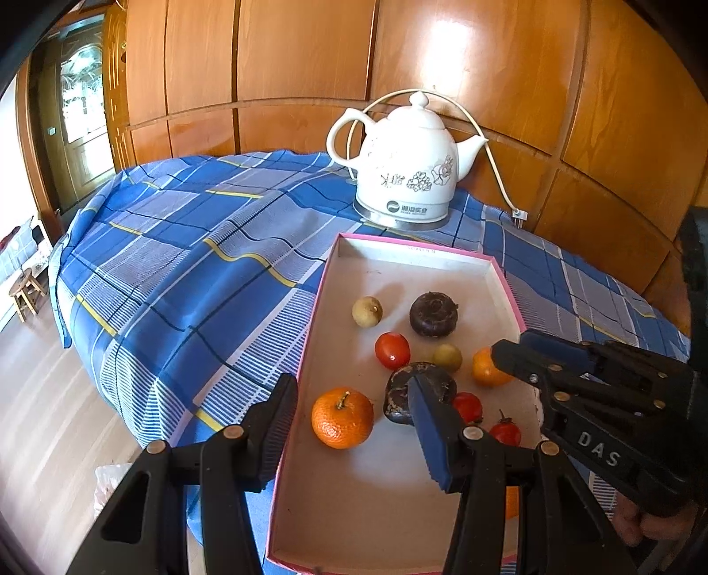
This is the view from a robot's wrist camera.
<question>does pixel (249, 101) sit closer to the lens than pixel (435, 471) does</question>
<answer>no</answer>
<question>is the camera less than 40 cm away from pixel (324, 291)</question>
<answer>yes</answer>
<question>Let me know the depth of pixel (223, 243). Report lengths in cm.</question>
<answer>30.3</answer>
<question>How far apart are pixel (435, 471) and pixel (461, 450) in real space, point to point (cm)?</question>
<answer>1.1</answer>
